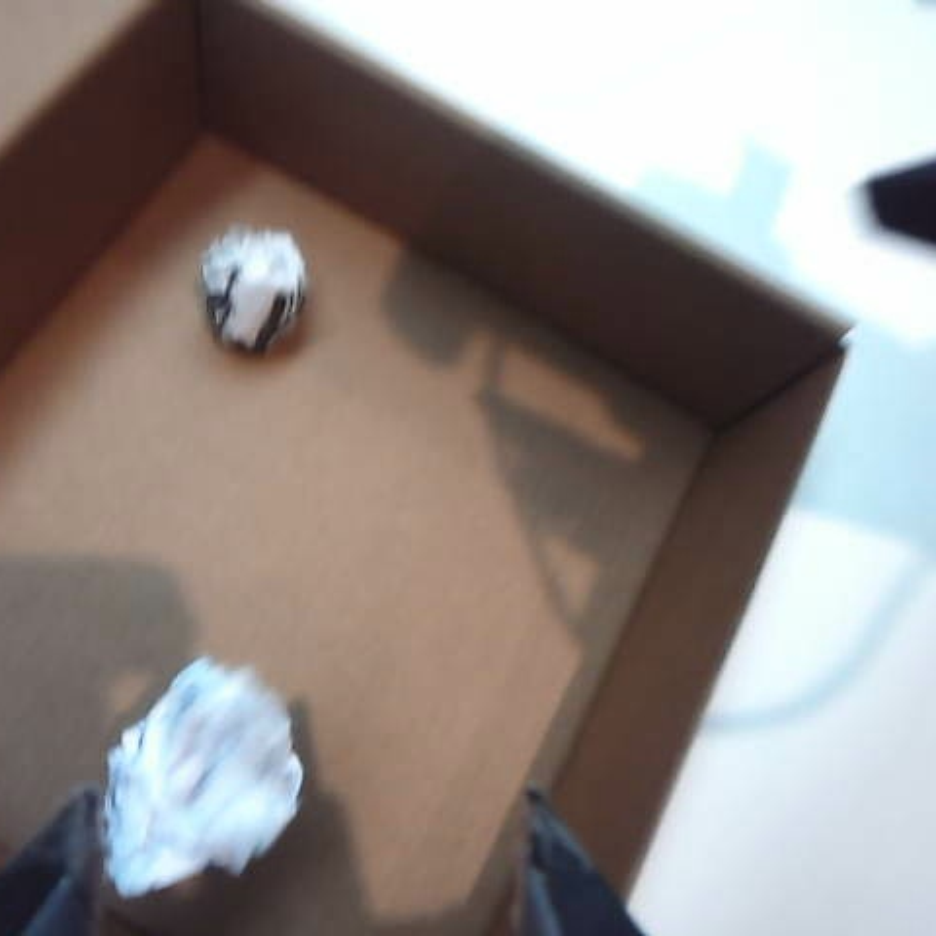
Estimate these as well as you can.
Q: Which direction along each gripper axis, and how far, to get the fingertips on the whitish paper ball at pixel (252, 268)?
A: left: 0.031 m, up: 0.012 m, forward: 0.168 m
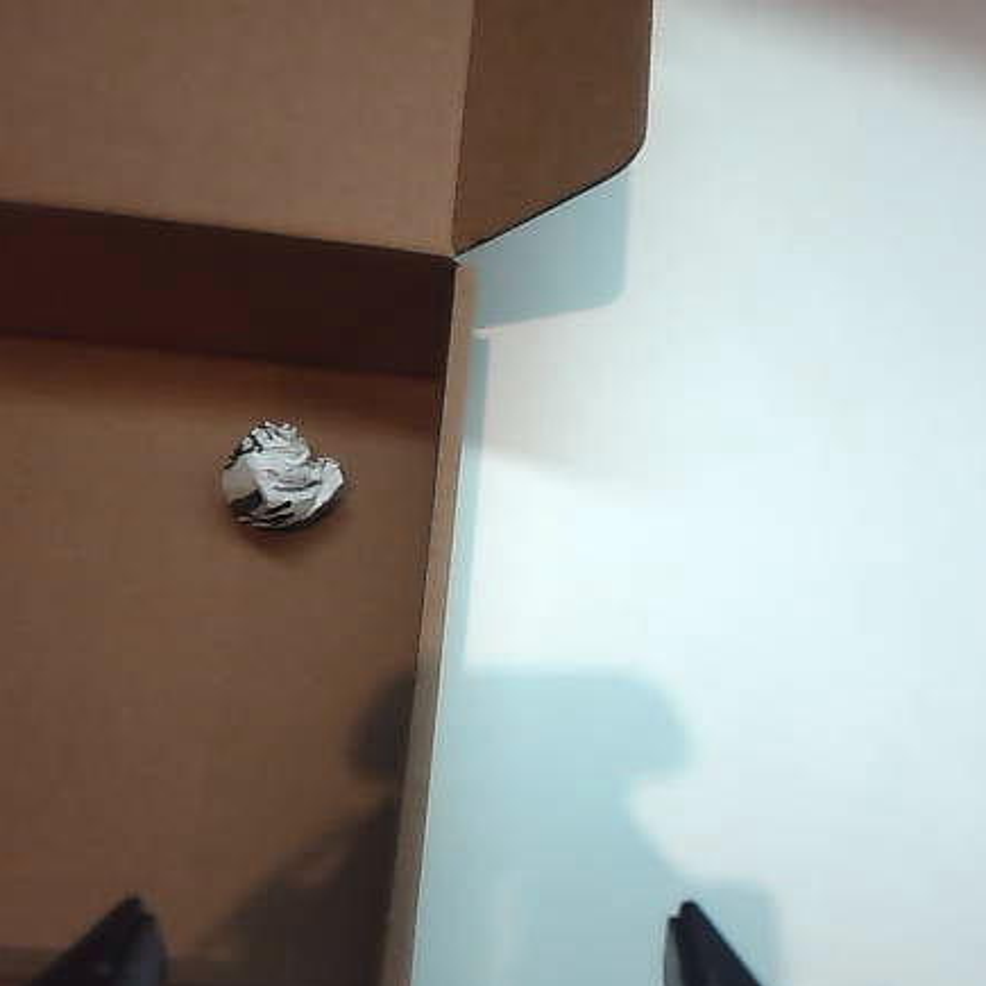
Q: Which direction along each gripper axis, and how far, to get the fingertips on the paper box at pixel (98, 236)?
A: left: 0.106 m, up: 0.007 m, forward: 0.212 m
